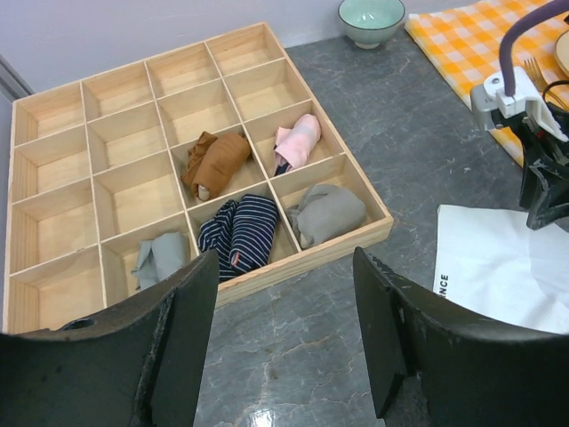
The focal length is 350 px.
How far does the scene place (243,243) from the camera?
0.386 metres

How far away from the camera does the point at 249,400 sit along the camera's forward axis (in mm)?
362

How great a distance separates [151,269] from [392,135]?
0.387 m

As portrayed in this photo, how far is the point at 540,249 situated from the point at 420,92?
0.297 meters

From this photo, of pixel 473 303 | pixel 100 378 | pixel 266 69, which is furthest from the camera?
pixel 266 69

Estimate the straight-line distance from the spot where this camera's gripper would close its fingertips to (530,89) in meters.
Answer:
0.259

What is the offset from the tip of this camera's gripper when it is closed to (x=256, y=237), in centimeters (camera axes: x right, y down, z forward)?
(-3.6, 0.7, 24.8)

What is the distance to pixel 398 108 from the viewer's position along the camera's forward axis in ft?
1.802

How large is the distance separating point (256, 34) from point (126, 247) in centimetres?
43.6

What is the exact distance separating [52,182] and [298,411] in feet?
1.579

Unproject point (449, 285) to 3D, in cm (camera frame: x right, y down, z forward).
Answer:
(18.7, 8.2, 40.5)

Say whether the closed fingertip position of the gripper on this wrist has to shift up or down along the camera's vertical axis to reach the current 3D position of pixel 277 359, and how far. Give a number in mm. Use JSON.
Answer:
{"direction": "down", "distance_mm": 140}

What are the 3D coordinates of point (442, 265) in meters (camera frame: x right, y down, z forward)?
(0.184, 0.061, 0.417)

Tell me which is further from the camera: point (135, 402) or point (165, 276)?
point (165, 276)

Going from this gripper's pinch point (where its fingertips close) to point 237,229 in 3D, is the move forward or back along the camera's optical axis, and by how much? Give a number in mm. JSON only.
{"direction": "forward", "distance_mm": 255}

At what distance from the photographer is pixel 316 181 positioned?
479mm

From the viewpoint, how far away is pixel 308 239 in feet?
1.261

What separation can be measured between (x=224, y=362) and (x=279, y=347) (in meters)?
0.063

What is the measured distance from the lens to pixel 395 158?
50.1 cm

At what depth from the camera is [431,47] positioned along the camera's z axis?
0.608 m

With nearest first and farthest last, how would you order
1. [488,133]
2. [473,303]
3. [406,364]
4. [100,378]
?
[100,378] < [406,364] < [473,303] < [488,133]

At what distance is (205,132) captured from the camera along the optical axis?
47.8 centimetres

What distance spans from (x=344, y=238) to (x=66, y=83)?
1.897 feet

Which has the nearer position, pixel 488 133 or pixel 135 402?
pixel 135 402

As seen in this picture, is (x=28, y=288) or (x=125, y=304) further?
(x=28, y=288)

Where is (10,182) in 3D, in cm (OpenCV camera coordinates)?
(-38.7, -4.4, 47.7)

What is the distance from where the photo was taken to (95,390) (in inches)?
2.27
